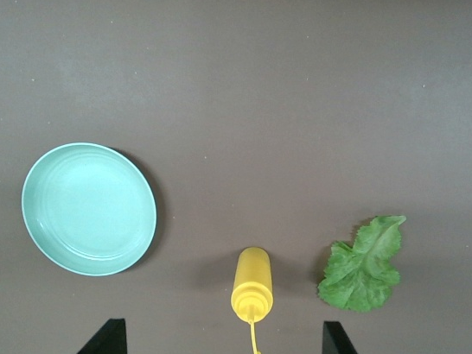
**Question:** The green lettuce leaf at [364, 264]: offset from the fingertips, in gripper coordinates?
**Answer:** Right by 18.4 cm, down by 6.4 cm, forward by 32.3 cm

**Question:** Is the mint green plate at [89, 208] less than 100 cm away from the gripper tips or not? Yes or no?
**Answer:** Yes

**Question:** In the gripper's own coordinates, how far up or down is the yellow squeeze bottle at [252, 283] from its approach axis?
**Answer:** Down by 4.1 cm

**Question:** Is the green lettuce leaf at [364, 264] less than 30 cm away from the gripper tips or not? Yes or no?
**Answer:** No

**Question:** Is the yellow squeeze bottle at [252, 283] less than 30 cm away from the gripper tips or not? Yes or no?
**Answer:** Yes

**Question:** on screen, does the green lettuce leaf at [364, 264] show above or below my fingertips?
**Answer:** Above

